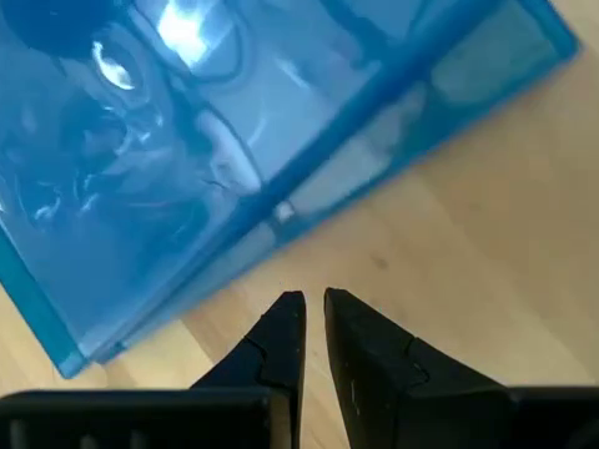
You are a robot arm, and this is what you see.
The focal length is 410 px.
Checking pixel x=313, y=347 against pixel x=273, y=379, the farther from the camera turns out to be pixel x=313, y=347.
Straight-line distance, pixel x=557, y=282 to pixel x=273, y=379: 9cm.
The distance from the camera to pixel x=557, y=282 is 11cm.
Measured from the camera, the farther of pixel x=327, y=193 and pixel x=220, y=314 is pixel x=220, y=314.
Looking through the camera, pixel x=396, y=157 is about 12cm away.
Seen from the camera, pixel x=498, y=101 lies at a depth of 11cm.
